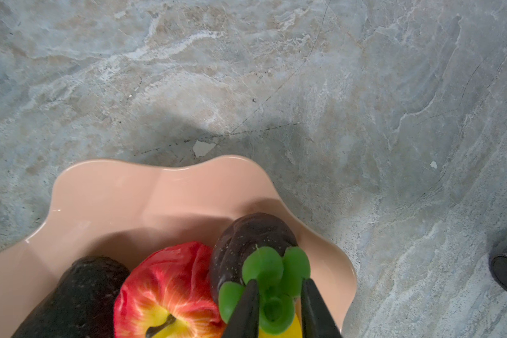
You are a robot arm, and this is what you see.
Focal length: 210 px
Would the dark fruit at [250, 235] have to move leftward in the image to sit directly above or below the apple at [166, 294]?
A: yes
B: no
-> A
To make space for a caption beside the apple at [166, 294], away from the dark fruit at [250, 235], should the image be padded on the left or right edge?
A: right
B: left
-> B
